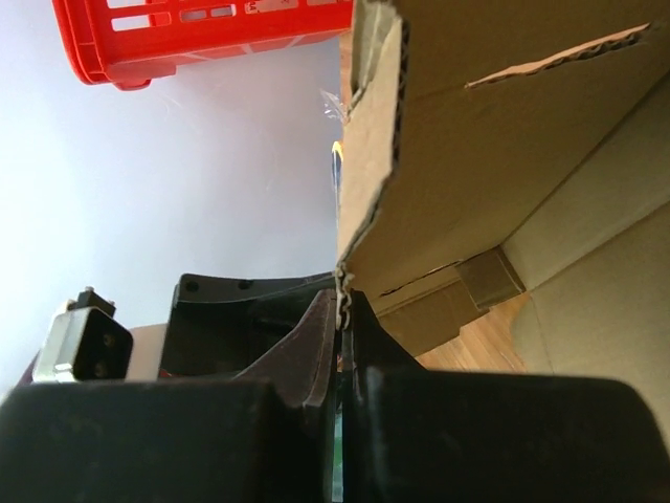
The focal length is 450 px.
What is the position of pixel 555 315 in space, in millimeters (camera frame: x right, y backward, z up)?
(91, -183, -26)

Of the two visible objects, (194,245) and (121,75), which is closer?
(121,75)

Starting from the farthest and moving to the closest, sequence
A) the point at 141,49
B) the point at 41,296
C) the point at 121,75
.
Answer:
the point at 41,296
the point at 121,75
the point at 141,49

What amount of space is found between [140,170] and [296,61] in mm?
277

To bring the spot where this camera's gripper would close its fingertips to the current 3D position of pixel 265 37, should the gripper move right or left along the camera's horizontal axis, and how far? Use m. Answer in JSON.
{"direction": "left", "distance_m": 0.052}

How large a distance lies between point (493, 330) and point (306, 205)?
0.51 metres

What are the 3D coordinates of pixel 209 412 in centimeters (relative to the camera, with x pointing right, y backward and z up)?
(-0.9, -3.3, -1.2)

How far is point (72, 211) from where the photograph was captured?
66.7 centimetres

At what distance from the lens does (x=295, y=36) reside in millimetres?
372

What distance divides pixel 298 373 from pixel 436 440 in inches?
2.07

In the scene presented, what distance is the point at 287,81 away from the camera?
636mm

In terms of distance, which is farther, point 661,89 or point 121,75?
point 121,75

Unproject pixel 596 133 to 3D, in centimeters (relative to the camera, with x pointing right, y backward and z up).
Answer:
(7.9, -13.4, 3.6)

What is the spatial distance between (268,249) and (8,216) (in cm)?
38.0

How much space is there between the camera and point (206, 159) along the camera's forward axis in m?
0.67

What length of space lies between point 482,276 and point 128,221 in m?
0.62

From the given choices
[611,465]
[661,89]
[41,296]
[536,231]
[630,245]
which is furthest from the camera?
[41,296]

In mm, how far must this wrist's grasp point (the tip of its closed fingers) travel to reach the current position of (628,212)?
102

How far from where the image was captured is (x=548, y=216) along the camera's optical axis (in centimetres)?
17.4

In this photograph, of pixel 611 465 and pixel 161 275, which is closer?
pixel 611 465

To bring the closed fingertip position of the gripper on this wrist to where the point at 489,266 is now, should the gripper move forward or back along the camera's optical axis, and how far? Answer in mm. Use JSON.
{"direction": "forward", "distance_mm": 55}

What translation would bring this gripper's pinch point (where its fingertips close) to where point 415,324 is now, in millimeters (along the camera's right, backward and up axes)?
(42, -59, -16)

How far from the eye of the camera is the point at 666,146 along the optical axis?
0.12 metres

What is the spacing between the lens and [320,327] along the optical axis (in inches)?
4.24

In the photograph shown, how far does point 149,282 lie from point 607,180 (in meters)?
0.70

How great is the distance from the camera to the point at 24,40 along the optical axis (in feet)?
1.90

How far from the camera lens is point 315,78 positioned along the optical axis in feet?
2.10
